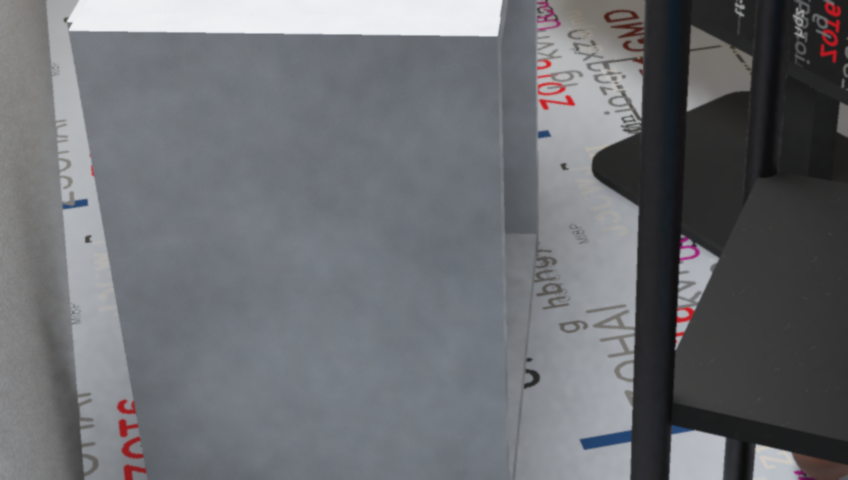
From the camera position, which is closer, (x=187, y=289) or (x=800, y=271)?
(x=800, y=271)

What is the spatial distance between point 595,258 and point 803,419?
499 millimetres

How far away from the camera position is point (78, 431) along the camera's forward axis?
1035 millimetres

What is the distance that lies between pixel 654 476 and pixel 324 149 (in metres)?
0.22

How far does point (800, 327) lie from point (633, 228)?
47.6 centimetres

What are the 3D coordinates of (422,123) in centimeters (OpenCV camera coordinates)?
(-0.1, -5.3, 80.7)

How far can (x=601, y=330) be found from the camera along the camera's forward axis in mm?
1115

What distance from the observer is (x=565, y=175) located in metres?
1.27

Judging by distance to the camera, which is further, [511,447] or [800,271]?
[511,447]

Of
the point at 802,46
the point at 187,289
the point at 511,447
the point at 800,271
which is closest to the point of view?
the point at 800,271

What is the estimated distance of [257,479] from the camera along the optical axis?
945mm

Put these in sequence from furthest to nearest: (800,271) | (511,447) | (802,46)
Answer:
(802,46)
(511,447)
(800,271)

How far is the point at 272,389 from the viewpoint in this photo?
908mm

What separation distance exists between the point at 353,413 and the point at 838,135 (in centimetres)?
52.4

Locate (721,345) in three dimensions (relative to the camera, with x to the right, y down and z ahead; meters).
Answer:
(0.123, 0.044, 0.726)

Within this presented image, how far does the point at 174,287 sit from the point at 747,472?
318 mm

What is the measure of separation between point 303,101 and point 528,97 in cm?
33.3

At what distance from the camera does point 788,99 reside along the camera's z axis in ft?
3.92

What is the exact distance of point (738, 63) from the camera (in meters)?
1.39

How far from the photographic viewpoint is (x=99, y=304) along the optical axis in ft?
3.81

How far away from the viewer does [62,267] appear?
1.14 m

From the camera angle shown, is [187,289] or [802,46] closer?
[187,289]

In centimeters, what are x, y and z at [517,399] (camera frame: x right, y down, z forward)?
(5.5, 9.4, 103.4)
